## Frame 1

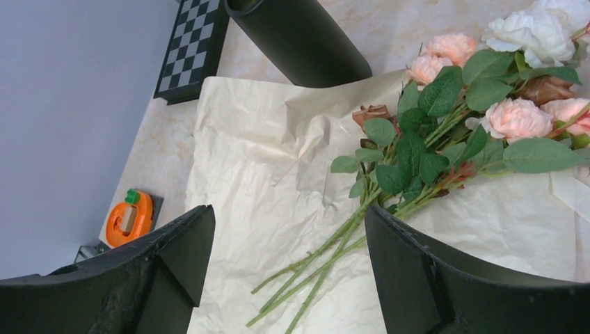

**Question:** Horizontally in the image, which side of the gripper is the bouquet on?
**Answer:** right

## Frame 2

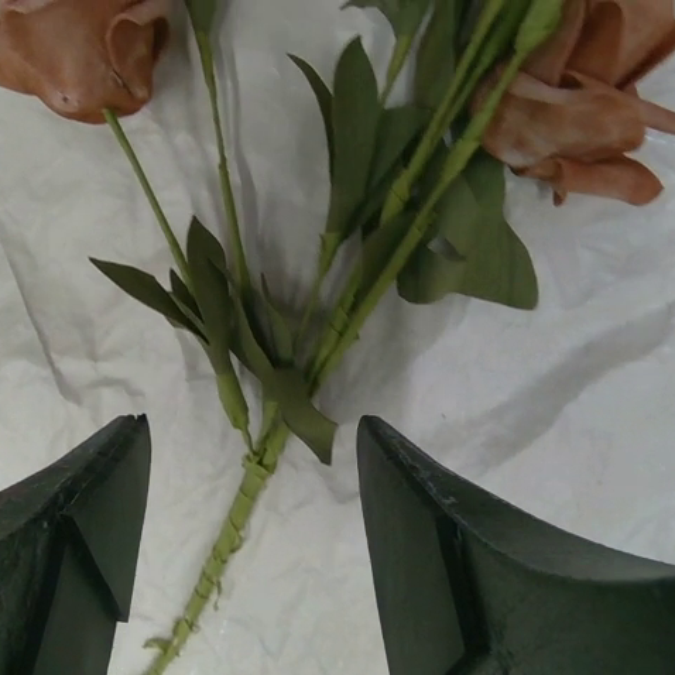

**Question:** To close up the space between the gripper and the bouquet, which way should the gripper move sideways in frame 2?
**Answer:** right

